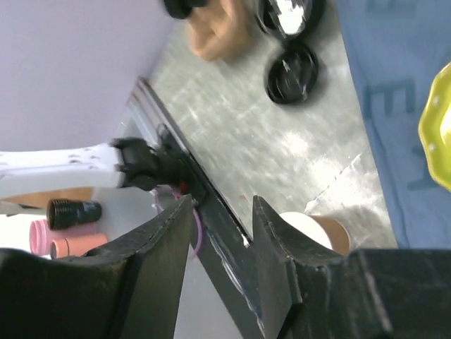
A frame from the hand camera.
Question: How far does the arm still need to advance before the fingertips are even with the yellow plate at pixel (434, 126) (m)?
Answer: 0.136 m in the pointing direction.

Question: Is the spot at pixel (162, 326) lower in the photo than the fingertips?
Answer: Yes.

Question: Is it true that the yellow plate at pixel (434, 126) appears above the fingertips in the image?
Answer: Yes.

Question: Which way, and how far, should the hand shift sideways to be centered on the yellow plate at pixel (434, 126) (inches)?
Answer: Looks like 8.5 in to the right.

